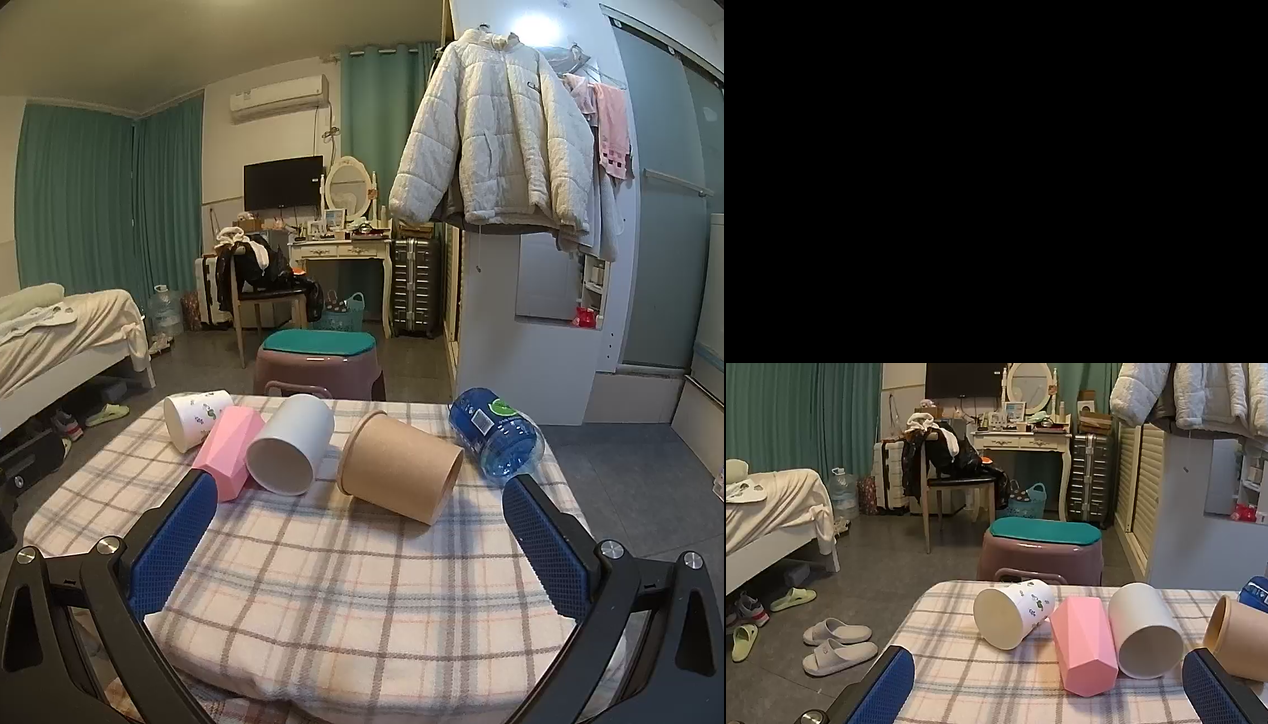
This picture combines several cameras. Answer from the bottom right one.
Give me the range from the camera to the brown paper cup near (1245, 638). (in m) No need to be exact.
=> 0.28m
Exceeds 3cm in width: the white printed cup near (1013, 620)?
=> yes
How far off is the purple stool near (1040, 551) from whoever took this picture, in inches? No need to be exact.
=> 32in
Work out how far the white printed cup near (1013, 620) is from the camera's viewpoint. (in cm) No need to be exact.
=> 34cm
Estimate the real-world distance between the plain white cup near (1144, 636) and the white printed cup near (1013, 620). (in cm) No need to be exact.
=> 14cm
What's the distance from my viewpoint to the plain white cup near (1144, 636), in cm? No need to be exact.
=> 30cm
